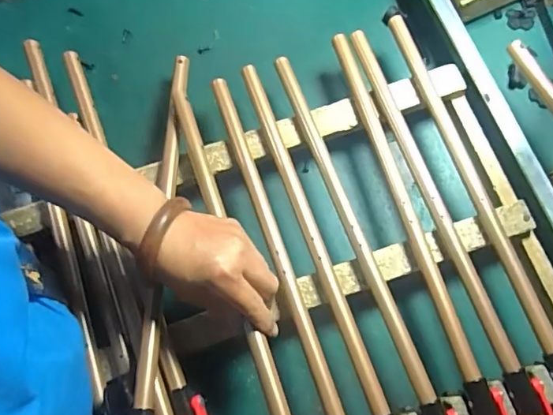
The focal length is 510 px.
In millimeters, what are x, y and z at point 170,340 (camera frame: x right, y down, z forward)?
(-102, 129, 495)

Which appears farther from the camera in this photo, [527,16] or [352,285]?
[527,16]

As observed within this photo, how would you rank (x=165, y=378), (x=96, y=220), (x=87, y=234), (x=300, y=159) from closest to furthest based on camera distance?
(x=96, y=220) → (x=165, y=378) → (x=87, y=234) → (x=300, y=159)

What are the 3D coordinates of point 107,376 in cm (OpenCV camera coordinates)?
(-16.0, 16.2, 49.2)

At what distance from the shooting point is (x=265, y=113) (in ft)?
1.784

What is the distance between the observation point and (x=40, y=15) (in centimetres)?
67.4

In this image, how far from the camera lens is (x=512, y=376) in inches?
17.28

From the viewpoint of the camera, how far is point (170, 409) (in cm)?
45.9

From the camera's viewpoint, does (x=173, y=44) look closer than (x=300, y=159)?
No

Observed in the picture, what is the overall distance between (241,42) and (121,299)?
1.106ft

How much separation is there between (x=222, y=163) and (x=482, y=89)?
29.0 cm

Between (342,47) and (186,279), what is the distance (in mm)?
305

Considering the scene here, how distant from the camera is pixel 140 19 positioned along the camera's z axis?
662mm

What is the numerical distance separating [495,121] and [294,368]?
0.335 meters

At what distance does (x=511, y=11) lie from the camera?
60.9 cm

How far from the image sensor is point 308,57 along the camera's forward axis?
61.8 cm

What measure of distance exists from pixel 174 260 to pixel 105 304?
5.53 inches

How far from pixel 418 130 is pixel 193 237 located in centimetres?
30.4

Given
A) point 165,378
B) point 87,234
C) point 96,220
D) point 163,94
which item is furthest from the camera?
point 163,94

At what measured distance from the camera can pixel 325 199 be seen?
1.891ft

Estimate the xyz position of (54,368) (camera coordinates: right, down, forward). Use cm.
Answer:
(-16.6, 12.2, 39.2)

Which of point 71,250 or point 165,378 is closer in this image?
point 165,378

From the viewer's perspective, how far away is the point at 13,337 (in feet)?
0.955
